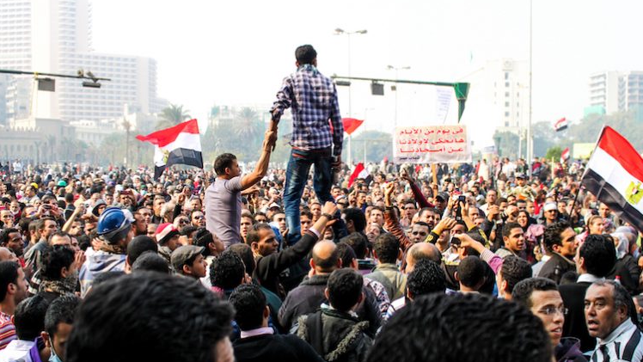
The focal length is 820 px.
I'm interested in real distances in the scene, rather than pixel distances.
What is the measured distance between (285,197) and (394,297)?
2.56 meters

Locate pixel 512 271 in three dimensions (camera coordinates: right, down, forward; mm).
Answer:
(1215, 573, 5220)

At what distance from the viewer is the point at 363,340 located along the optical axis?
15.1ft

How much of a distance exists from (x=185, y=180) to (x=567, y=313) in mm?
26506

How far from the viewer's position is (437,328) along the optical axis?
159 cm

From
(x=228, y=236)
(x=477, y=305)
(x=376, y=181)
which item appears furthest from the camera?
(x=376, y=181)

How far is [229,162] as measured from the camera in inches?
287

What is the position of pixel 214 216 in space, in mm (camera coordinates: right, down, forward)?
(-961, 317, 7411)

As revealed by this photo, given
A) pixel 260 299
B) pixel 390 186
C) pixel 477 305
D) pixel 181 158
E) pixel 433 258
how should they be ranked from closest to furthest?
1. pixel 477 305
2. pixel 260 299
3. pixel 433 258
4. pixel 390 186
5. pixel 181 158

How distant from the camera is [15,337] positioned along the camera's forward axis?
16.8ft

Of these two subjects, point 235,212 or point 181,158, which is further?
point 181,158

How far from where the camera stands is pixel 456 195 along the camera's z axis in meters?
11.3

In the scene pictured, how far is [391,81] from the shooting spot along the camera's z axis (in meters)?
23.3

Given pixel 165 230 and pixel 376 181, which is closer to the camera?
pixel 165 230

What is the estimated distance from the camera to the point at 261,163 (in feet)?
23.2

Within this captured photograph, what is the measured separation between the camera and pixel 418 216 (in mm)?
9558

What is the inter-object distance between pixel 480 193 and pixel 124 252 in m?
13.8

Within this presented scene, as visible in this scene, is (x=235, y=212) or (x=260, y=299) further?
(x=235, y=212)

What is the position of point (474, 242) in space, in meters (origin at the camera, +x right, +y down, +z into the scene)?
(1.29, 0.51, 6.89)

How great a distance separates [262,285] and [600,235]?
2.47 m

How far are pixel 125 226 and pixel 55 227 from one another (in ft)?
9.95

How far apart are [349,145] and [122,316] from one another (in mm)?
48611

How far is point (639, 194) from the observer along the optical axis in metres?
8.12
